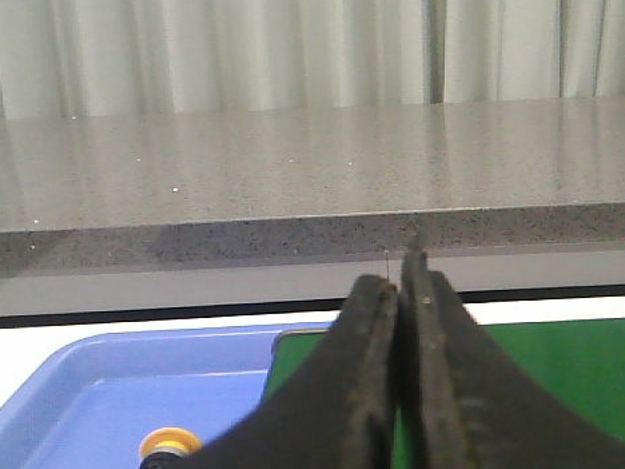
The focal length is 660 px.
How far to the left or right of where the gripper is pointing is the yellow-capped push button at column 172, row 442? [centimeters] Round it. Probably 13cm left.
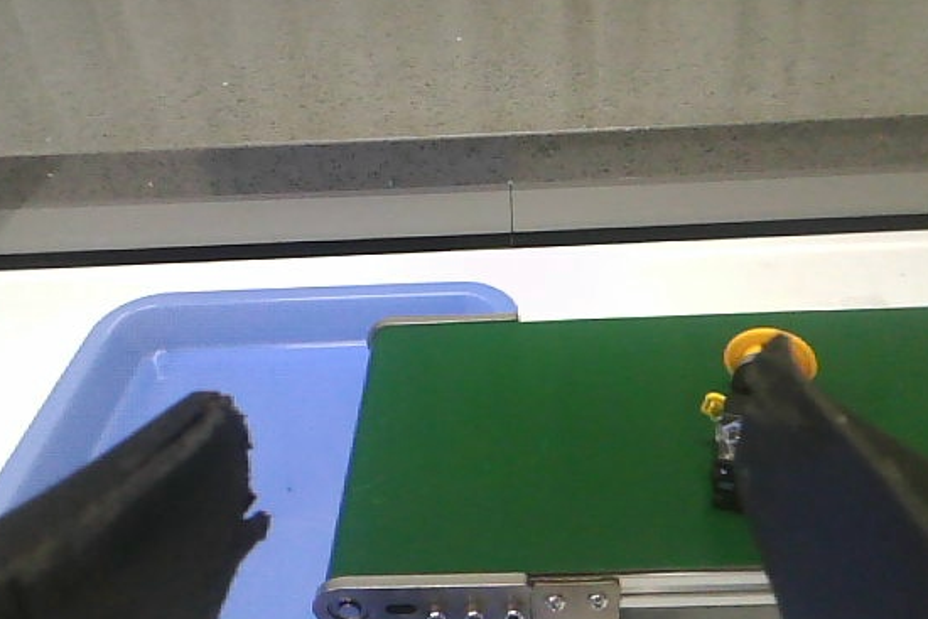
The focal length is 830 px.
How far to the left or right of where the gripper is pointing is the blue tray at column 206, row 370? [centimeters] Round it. Probably 17cm left.
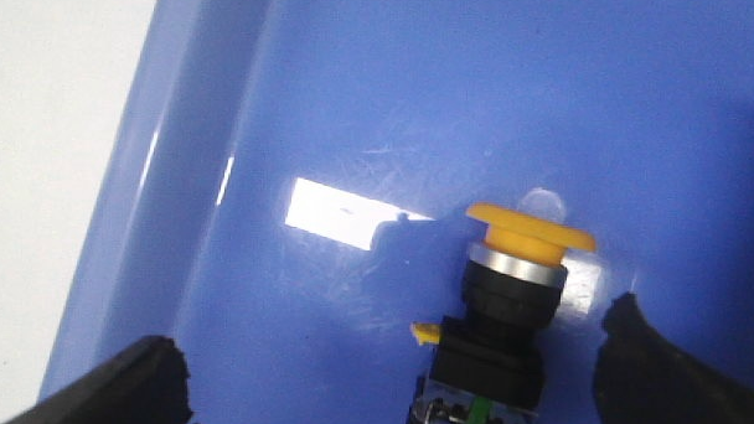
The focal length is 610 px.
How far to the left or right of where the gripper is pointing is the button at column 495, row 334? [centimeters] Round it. Probably 3cm right.
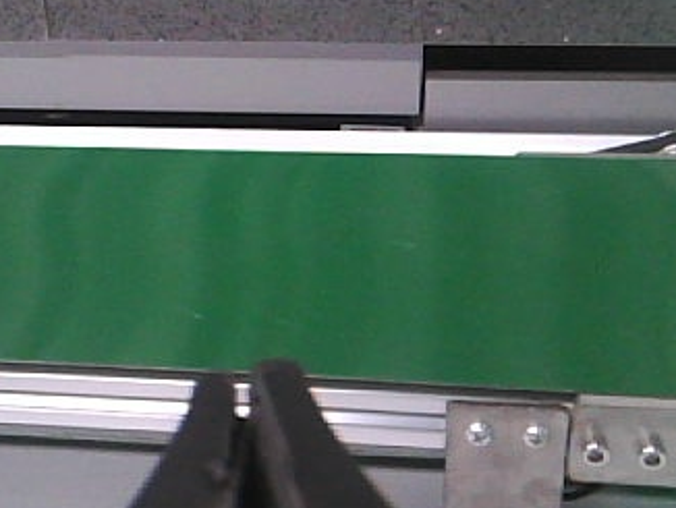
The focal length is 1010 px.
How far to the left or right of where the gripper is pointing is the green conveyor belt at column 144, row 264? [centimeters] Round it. Probably 4cm left.
